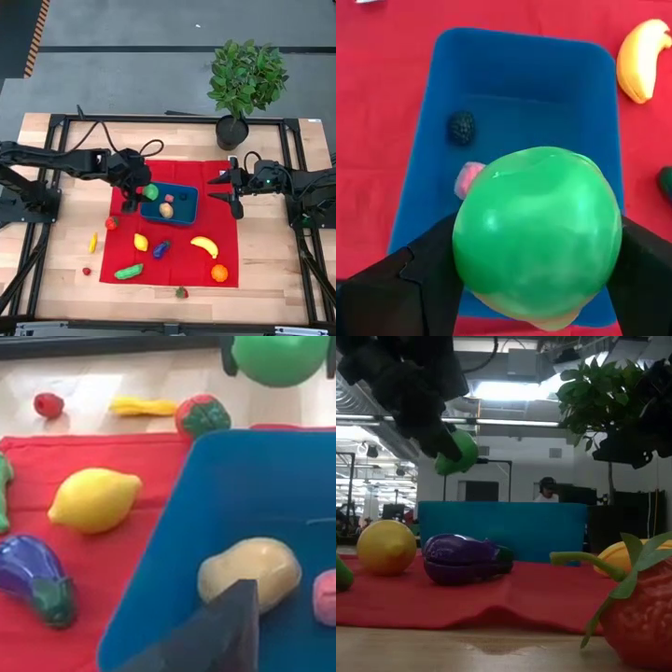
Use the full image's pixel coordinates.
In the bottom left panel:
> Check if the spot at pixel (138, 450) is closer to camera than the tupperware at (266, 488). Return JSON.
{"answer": false}
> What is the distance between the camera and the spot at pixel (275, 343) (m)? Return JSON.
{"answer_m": 0.236}
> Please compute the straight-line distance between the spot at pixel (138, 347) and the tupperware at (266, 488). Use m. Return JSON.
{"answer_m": 0.352}
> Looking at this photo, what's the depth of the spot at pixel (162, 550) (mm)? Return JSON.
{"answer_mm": 261}
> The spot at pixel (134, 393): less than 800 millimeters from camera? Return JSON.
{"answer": true}
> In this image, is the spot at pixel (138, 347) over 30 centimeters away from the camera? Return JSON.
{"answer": true}
